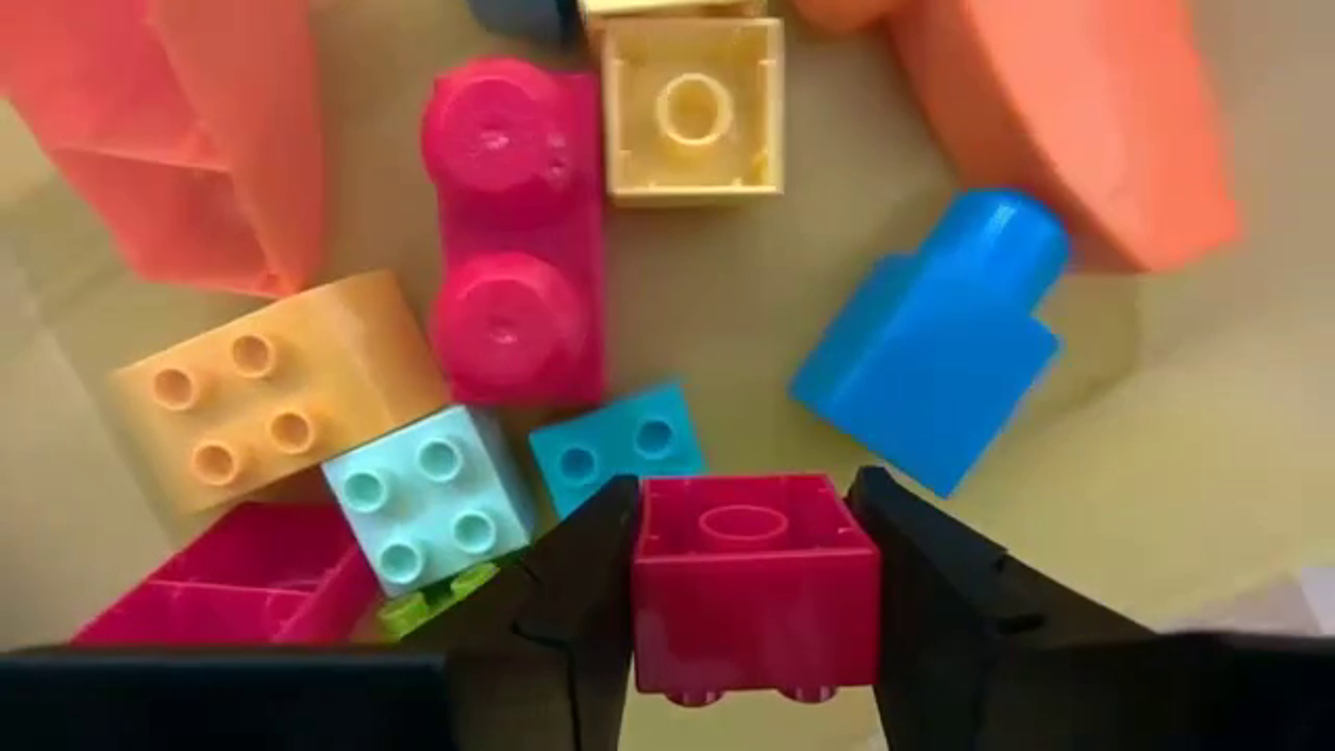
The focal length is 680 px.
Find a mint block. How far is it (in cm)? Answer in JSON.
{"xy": [428, 493], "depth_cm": 13.5}
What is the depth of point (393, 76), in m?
0.146
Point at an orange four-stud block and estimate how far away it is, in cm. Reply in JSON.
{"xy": [272, 407], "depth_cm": 13.2}
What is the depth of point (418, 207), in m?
0.150
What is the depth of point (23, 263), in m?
0.147
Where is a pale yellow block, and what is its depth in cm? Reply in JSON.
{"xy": [693, 105], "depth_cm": 12.5}
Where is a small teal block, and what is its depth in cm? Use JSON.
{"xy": [616, 443], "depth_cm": 13.9}
